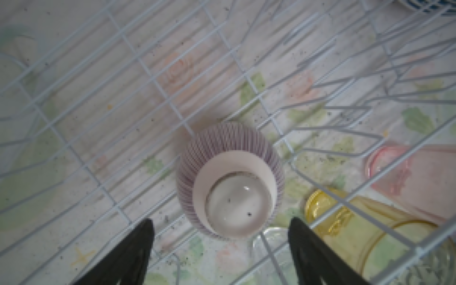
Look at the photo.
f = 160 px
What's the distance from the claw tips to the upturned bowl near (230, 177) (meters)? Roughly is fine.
0.03
